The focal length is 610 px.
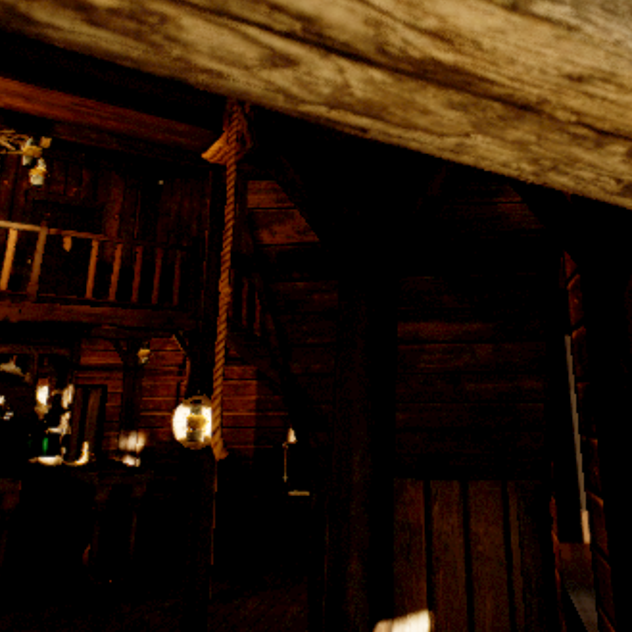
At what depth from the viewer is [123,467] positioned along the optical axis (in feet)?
26.5

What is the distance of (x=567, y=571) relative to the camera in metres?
4.29

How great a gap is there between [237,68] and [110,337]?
11.0 m

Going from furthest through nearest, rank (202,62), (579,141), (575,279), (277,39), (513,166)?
1. (575,279)
2. (513,166)
3. (579,141)
4. (202,62)
5. (277,39)

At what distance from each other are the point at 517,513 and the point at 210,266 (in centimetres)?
363

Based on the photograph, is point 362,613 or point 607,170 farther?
point 362,613

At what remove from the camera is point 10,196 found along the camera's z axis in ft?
33.9

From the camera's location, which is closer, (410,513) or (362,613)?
(362,613)

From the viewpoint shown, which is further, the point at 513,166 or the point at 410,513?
the point at 410,513

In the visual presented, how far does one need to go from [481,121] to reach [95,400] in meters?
11.2

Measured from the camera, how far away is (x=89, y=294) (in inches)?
351

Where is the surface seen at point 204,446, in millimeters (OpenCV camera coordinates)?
(-911, 1043, 5433)

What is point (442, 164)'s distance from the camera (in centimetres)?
211

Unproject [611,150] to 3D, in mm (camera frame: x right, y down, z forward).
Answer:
(224, -126, 438)

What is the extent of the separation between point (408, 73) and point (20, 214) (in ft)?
37.1

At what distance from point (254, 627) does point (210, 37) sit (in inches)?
249

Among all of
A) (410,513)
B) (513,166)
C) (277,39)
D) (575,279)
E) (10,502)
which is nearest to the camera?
(277,39)

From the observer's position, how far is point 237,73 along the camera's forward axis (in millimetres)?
339

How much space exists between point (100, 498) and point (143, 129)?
5834mm

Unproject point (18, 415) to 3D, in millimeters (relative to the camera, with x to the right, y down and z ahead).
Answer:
(-3912, 1238, 8734)

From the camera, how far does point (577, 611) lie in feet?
12.2

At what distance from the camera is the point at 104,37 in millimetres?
308

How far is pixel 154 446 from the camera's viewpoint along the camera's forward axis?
1088cm
